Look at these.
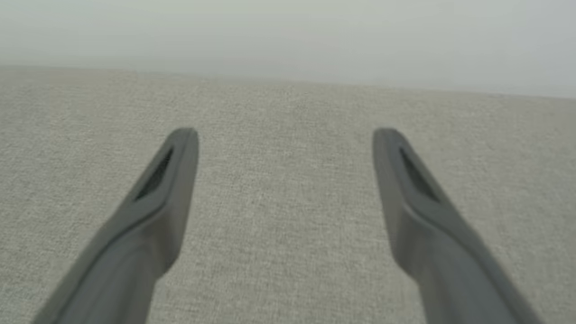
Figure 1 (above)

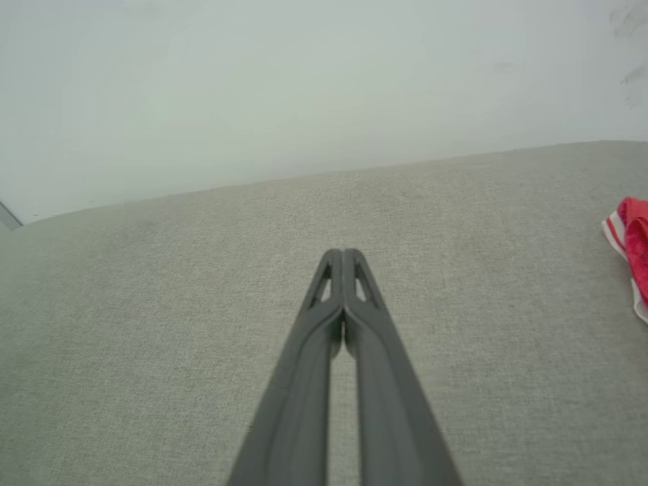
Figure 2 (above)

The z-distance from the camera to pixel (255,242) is 37.0 cm.
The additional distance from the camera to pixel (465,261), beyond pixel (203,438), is 5.7 cm.
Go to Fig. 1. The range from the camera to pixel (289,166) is 33.4 cm.
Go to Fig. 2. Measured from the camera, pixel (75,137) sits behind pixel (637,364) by 52.2 cm.
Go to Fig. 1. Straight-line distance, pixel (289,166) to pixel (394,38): 32.4 cm.
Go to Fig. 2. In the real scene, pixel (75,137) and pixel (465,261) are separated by 82.1 cm, point to point.
